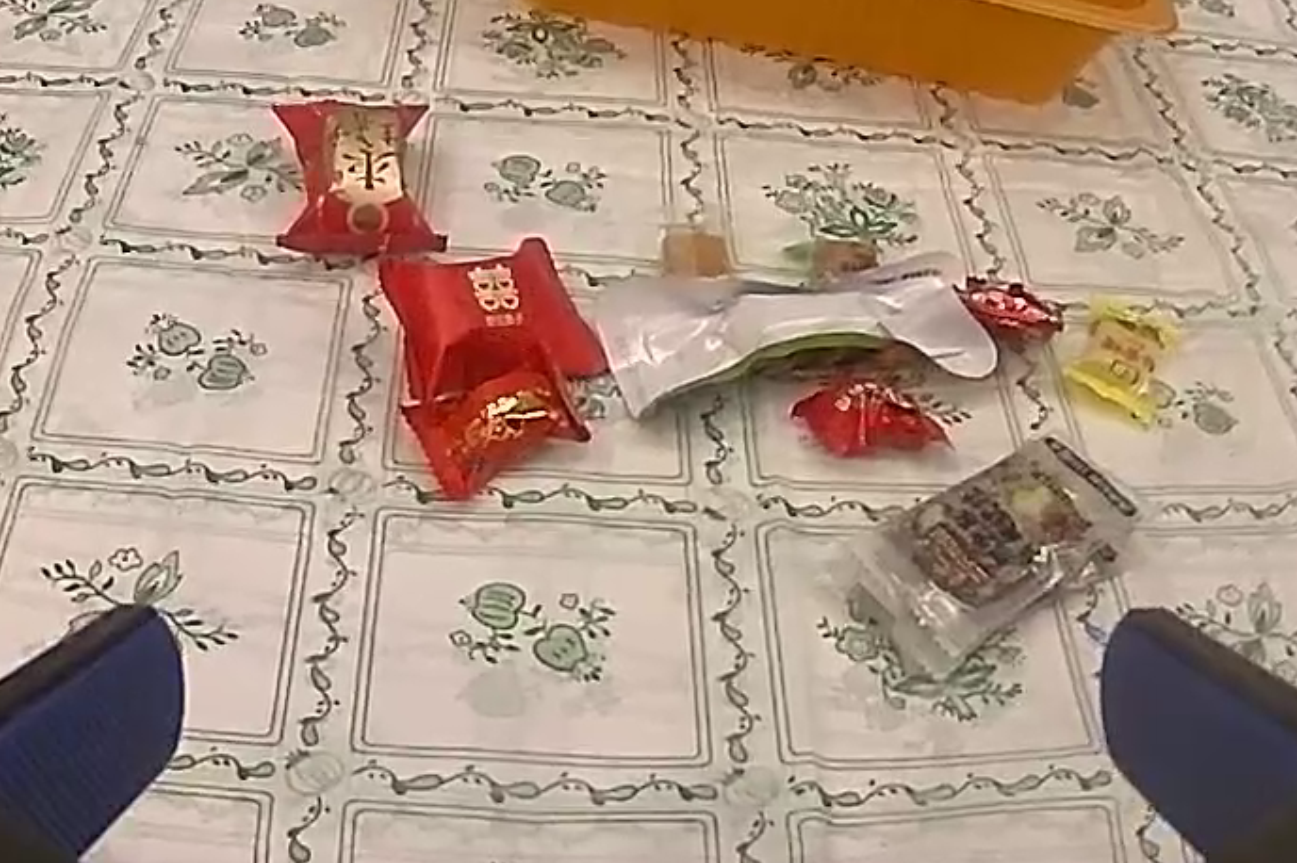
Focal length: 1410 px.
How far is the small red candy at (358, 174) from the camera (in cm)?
44.8
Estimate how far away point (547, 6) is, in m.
0.545
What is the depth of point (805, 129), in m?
0.511
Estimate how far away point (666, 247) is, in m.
0.440
